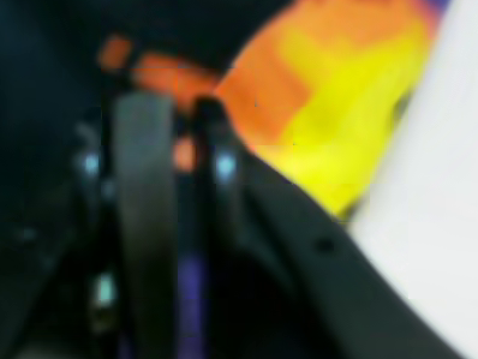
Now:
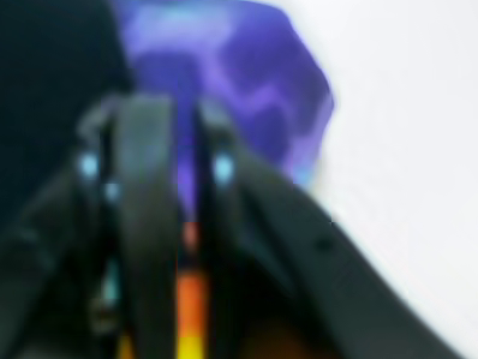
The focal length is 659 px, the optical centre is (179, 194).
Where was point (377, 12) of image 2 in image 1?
out of view
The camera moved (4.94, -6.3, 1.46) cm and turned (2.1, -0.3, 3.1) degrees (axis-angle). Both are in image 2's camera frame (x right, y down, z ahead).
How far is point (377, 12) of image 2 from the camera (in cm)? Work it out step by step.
Same point in image 1: out of view, so can't triangulate
Depth ~ 20.5 cm
